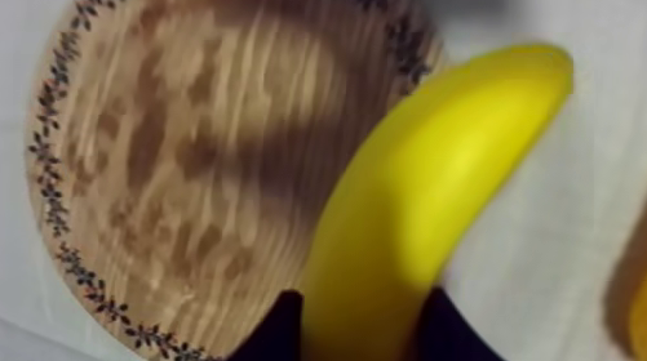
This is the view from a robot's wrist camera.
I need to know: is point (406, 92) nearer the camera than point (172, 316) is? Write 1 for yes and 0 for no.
1

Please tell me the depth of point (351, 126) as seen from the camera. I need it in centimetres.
About 29.4 centimetres

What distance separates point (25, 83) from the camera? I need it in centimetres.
About 32.8 centimetres

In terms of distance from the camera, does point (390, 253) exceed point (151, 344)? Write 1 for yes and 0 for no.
0

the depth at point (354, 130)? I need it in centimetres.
About 29.4 centimetres

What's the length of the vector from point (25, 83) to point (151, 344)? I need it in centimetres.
About 21.7 centimetres

